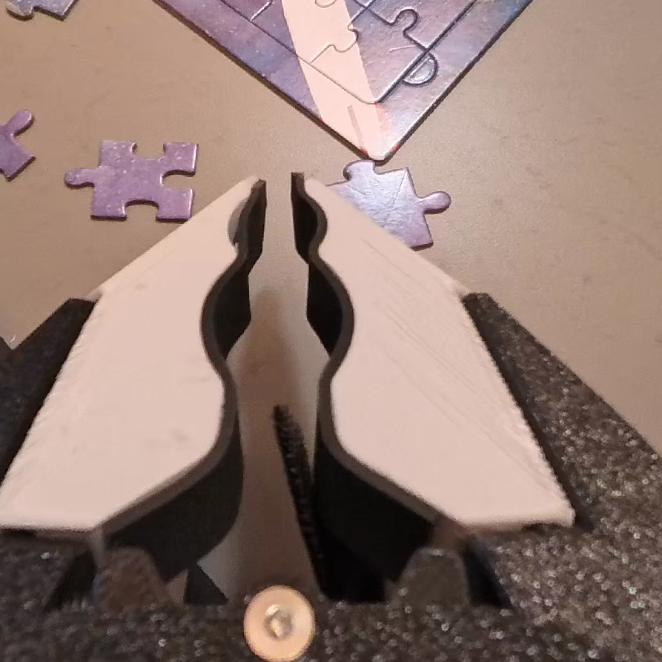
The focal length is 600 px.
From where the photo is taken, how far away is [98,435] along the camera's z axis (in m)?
0.073

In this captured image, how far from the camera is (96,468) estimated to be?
7.0cm

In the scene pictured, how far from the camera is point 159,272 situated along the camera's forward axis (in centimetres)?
9.8

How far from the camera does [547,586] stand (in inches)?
2.53

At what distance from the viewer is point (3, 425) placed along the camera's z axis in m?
0.074

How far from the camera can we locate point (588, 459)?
0.075 m

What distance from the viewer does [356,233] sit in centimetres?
11.0

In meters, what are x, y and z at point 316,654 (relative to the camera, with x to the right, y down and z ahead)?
(-0.002, 0.026, 0.055)

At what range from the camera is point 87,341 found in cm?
8.5

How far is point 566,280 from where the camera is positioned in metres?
0.188

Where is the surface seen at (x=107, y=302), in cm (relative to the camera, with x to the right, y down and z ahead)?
(-3.6, -0.5, 9.2)

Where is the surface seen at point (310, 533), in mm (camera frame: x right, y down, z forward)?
(-7, 51, 167)
